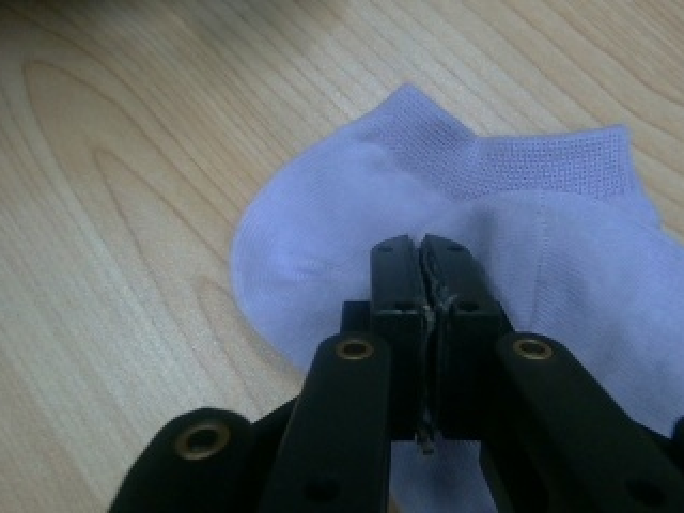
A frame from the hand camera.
What's the length of the vector from the pale lilac ankle sock @ [578, 278] to the spot at [135, 90], in cm? roughly 12.6cm
please estimate depth for the pale lilac ankle sock @ [578, 278]
Give it in cm. roughly 8.5cm
Please estimate how far the spot at [505, 75] lies from the spot at [135, 484]. Give it in cm. roughly 12.8cm
Find the distance between the spot at [505, 75] and the camera. Give it in cm. roughly 12.9cm
Which object, the spot at [471, 161] or the spot at [131, 67], has more distance to the camera? the spot at [131, 67]
